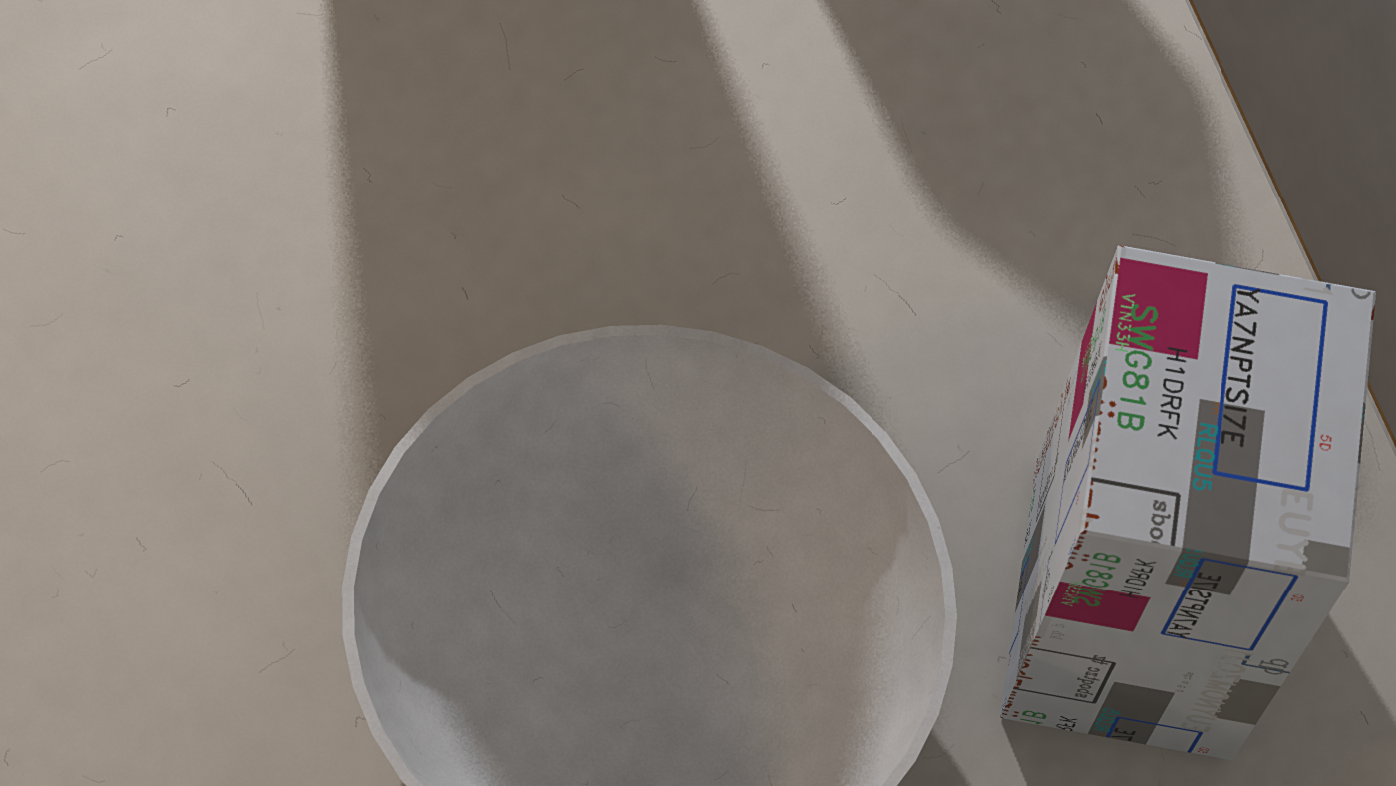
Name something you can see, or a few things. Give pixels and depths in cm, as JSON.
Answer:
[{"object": "bowl", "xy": [648, 577], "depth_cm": 89.0}]

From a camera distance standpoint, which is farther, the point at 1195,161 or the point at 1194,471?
the point at 1195,161

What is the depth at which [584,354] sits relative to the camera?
0.862m

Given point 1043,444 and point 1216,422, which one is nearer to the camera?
point 1216,422

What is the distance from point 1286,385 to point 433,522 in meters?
0.233

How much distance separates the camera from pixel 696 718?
34.37 inches

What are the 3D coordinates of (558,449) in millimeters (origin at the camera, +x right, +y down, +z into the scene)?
(-38, 15, 881)

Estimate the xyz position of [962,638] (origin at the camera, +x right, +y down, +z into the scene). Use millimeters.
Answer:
(73, 68, 892)

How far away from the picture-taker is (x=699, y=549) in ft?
2.927

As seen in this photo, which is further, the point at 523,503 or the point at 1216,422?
the point at 523,503

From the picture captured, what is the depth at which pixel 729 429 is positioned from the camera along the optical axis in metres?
0.880

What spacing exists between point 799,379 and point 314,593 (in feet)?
0.486

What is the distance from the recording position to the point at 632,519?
893 mm

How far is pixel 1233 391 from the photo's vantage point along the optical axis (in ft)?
2.551

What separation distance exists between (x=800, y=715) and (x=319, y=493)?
149 millimetres

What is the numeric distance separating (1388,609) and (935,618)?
0.483 feet

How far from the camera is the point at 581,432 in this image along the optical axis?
0.881 meters

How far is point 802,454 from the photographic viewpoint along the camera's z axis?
2.869 ft
